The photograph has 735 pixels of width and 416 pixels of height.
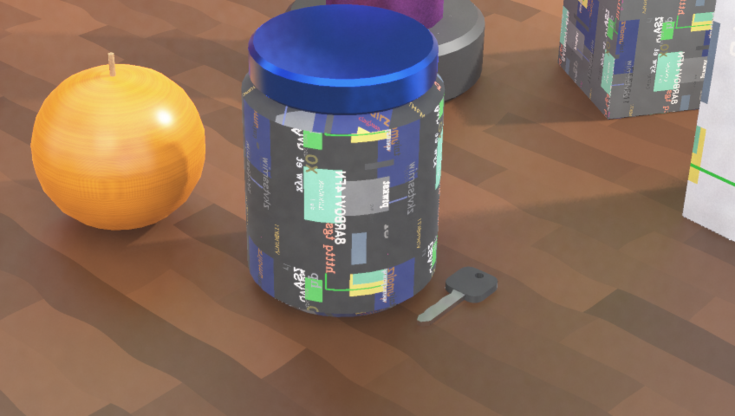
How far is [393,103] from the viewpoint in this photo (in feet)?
1.671

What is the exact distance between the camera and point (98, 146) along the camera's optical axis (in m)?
0.567

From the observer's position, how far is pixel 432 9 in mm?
716

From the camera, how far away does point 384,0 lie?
701mm

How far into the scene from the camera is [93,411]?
0.505m

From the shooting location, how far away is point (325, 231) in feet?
1.737

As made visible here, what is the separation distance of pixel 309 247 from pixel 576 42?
264 millimetres

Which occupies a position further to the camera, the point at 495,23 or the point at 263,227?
the point at 495,23

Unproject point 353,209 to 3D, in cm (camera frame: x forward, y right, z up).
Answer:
(52.4, -0.5, -0.1)

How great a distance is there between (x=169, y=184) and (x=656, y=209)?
8.87 inches

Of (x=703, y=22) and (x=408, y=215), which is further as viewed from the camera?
(x=703, y=22)

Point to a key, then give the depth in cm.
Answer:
(460, 290), 56.9 cm

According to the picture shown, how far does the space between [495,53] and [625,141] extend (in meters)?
0.119

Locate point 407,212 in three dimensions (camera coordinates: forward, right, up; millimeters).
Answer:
(536, 16, -2)

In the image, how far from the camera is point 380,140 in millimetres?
511

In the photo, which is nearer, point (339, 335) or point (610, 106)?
point (339, 335)

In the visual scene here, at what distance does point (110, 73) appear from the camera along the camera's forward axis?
58.5 cm

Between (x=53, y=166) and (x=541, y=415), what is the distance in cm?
23.0
